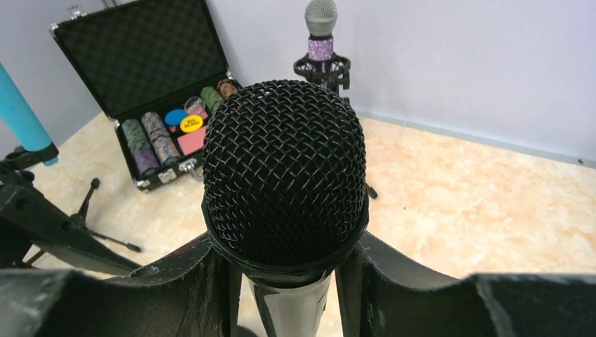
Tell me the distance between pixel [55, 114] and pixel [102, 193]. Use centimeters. roughly 29.1 cm
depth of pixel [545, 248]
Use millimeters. roughly 463 mm
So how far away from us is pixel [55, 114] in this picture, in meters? roughly 0.720 m
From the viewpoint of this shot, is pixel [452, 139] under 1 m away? yes
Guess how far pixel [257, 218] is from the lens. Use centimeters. roughly 7.9 cm
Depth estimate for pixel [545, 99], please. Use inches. roughly 20.8 in
